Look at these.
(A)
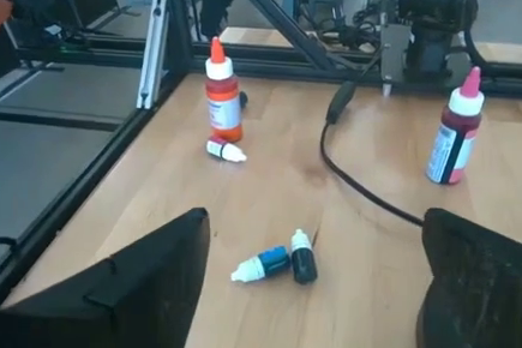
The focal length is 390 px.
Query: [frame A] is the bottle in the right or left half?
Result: right
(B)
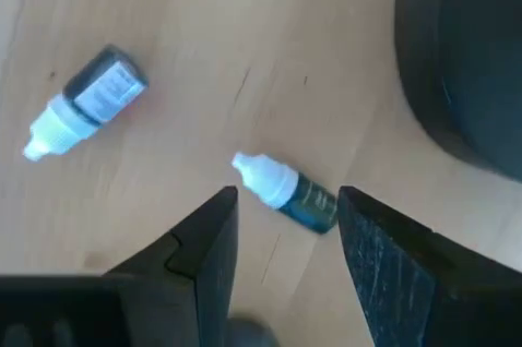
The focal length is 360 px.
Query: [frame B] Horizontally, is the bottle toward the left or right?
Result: left
